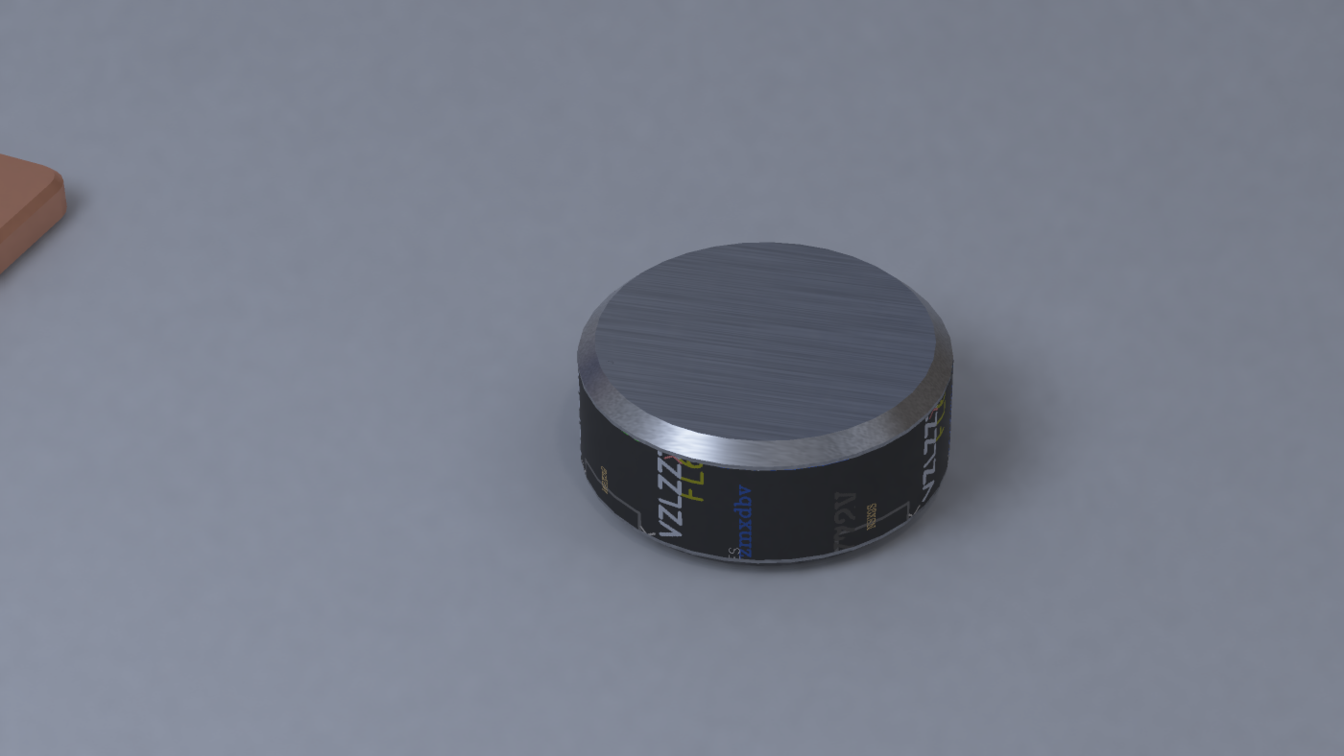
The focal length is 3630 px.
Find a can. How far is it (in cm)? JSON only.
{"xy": [765, 403], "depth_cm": 79.9}
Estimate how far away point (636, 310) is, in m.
0.829
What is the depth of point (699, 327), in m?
0.823
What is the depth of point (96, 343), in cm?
88.1
